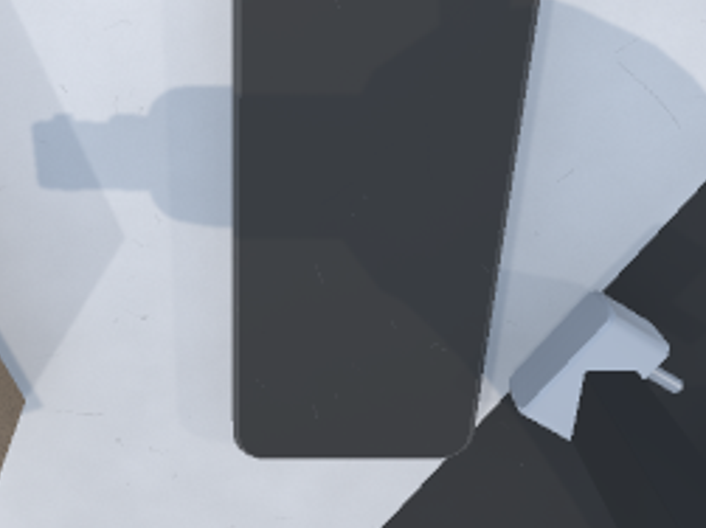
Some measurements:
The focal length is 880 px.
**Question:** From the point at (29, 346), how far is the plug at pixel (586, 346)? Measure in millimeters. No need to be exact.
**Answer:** About 162 millimetres.

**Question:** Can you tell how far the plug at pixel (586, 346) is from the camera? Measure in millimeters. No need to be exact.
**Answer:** Roughly 258 millimetres.

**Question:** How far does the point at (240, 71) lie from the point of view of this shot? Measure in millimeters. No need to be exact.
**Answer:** 217 millimetres, roughly.

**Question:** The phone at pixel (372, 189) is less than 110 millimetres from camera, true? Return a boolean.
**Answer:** False

